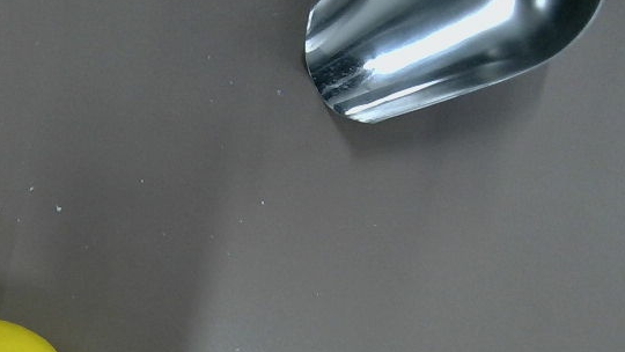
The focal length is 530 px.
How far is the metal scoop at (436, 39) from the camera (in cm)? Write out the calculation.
Actual size ≈ 13.2 cm
Endpoints: (304, 39), (574, 39)
Size in pixels = 574 - 304 = 270 px
Distance from the camera = focal length × actual size / size in pixels = 530 × 13.2 / 270 = 25.9 cm
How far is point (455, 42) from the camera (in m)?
0.276
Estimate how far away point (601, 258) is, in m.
0.301
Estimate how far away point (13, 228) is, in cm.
31.6
